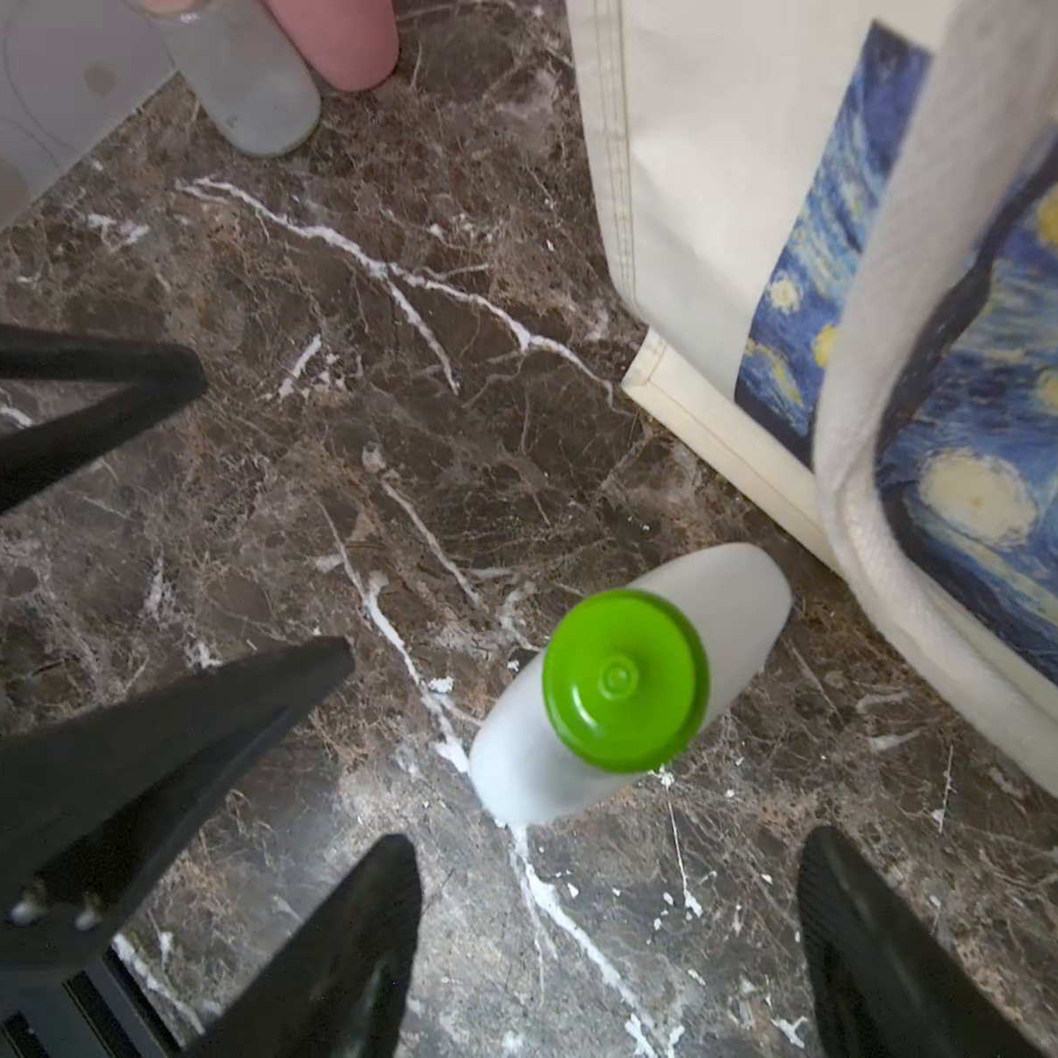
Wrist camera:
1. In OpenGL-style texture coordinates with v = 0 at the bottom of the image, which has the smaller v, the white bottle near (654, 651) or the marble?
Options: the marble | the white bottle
the white bottle
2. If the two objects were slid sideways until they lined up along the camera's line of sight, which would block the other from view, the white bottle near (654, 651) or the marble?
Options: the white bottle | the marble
the white bottle
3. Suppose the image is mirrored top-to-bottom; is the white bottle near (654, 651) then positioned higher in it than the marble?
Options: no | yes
yes
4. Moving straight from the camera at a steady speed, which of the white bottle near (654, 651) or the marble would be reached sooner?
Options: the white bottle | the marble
the white bottle
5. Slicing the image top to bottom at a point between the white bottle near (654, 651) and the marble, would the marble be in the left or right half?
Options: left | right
left
